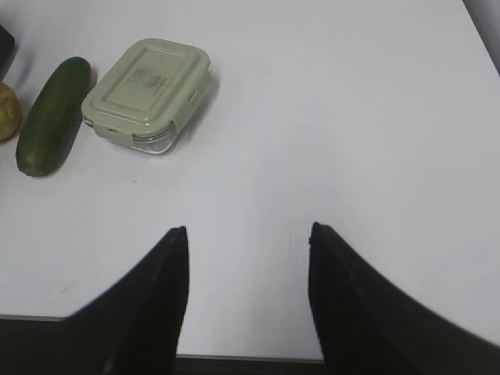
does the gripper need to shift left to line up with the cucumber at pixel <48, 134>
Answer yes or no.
yes
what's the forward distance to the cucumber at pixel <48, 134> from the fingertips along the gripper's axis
297mm
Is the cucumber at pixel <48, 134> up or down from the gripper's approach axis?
down
